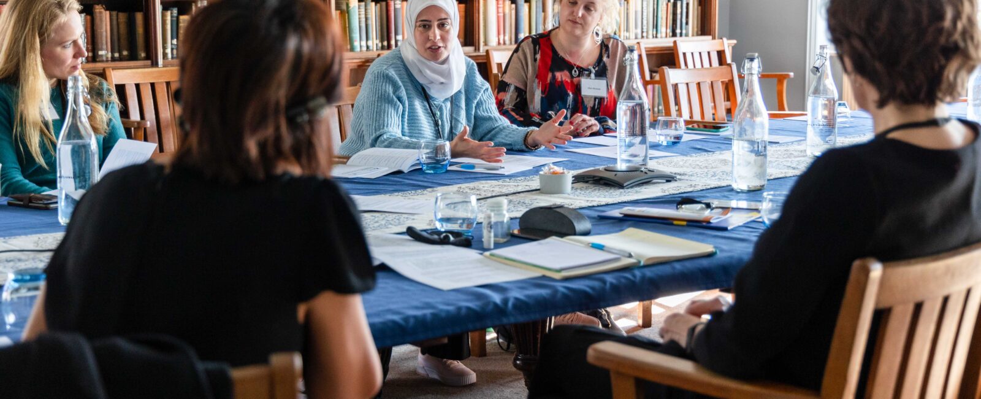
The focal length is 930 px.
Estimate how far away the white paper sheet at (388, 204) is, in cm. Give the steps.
Endpoints: (355, 202), (433, 207)
Actual span ≈ 16.2 cm
Span in the image = √((433 - 355)² + (207 - 202)²) = 78 px
Depth = focal length × actual span / span in the image = 930 × 16.2 / 78 = 193.2 cm
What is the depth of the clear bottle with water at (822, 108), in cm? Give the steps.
Endpoints: (821, 45), (819, 155)
Actual span ≈ 30.8 cm
Span in the image = √((821 - 819)² + (155 - 45)²) = 110 px
Depth = focal length × actual span / span in the image = 930 × 30.8 / 110 = 260.4 cm
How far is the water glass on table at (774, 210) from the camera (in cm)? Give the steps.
Endpoints: (776, 191), (766, 226)
Actual span ≈ 6.5 cm
Span in the image = √((776 - 766)² + (226 - 191)²) = 36 px
Depth = focal length × actual span / span in the image = 930 × 6.5 / 36 = 167.9 cm
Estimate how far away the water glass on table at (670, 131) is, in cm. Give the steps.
Endpoints: (654, 130), (685, 130)
Actual span ≈ 9.2 cm
Span in the image = 685 - 654 = 31 px
Depth = focal length × actual span / span in the image = 930 × 9.2 / 31 = 276.0 cm
